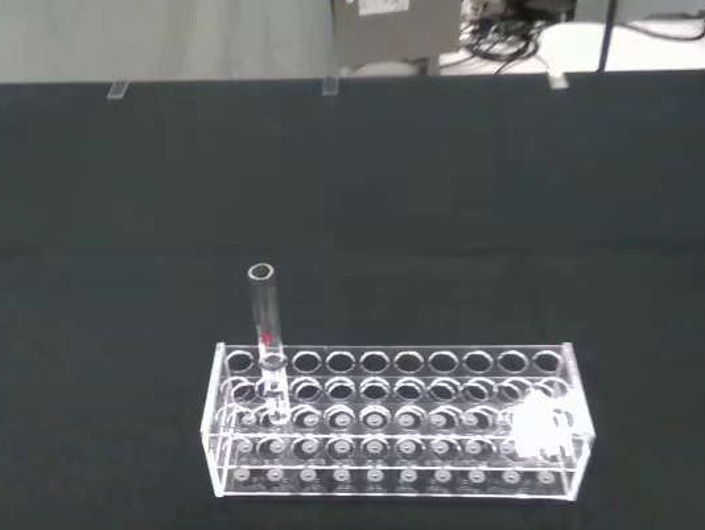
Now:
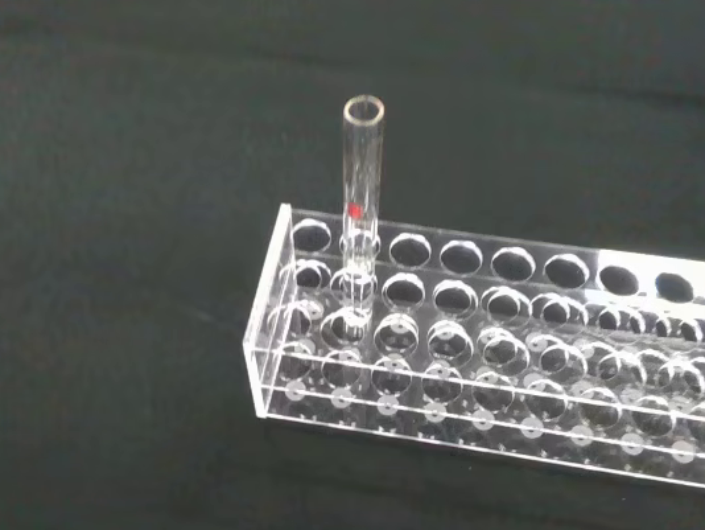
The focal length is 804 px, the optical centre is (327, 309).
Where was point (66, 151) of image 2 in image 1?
[54, 334]
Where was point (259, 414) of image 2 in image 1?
[217, 494]
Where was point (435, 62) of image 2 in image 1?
[318, 242]
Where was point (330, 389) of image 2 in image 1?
[265, 463]
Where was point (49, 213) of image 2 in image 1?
[46, 379]
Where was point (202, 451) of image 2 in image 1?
[178, 526]
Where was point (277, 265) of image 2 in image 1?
[219, 380]
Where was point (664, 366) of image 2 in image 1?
[487, 417]
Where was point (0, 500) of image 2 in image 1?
out of view
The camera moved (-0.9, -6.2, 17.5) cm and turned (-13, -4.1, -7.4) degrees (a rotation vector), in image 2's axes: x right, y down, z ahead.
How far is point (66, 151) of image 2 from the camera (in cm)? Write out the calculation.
Same point in image 1: (54, 334)
Lens distortion: small
With the camera's turn undone = (54, 334) rotated by (13, 4.1, 7.4) degrees = (122, 119)
Parallax in x = 122 - 66 = 56 px
Pixels from centre = 122 - 327 = -205 px
Depth = (focal length · move right - pixels from centre · move ahead) / parallax = (804 · (-0.9) - (-205) · 17.5) / 56 = (-723.6 - (-3587.5)) / 56 = 2863.9 / 56 = 51.1 cm
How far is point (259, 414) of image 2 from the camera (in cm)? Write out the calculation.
Same point in image 1: (217, 494)
Lens distortion: small
With the camera's turn undone = (217, 494) rotated by (13, 4.1, 7.4) degrees = (267, 297)
Parallax in y = 297 - 414 = -117 px
Pixels from centre = 297 - 309 = -12 px
Depth = (focal length · move down - pixels from centre · move ahead) / parallax = (804 · (-6.2) - (-12) · 17.5) / (-117) = (-4984.8 - (-210)) / (-117) = -4774.8 / (-117) = 40.8 cm
